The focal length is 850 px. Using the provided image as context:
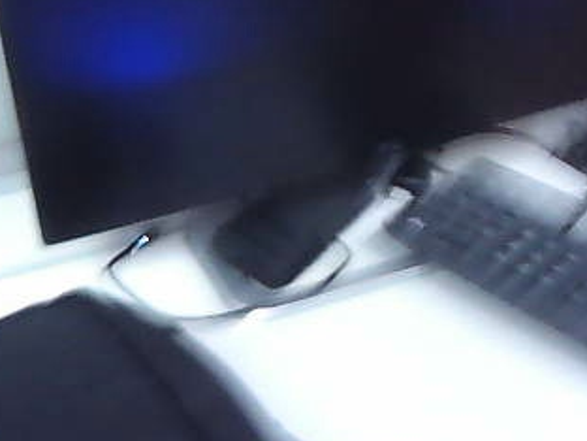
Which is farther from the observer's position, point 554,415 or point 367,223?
point 367,223

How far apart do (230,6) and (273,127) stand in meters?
0.101

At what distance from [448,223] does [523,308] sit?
10.2 cm

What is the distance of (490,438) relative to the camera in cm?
56.1

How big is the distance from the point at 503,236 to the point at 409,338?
0.121 metres

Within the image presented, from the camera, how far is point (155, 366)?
0.375 meters

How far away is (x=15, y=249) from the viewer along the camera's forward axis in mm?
687

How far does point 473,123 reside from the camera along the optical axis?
70.0 cm

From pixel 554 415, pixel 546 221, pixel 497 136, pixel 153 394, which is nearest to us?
pixel 153 394

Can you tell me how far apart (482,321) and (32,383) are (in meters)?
0.378

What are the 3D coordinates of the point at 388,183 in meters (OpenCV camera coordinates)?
(0.082, -0.032, 0.753)

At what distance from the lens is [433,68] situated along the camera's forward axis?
0.652 meters

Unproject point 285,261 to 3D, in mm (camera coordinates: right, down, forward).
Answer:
(-7, 32, 675)

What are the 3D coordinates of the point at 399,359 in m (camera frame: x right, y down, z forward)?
(0.076, 0.099, 0.616)

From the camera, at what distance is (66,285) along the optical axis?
67.0 cm

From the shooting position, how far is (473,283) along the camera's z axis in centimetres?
65.6

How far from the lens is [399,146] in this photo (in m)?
0.681

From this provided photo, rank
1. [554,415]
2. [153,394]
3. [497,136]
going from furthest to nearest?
[497,136] → [554,415] → [153,394]

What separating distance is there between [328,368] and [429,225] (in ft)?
0.535

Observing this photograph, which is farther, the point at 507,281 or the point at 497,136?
the point at 497,136

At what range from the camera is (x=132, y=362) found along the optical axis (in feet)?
1.240

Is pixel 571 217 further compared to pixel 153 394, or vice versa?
pixel 571 217

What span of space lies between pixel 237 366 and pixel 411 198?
0.224m
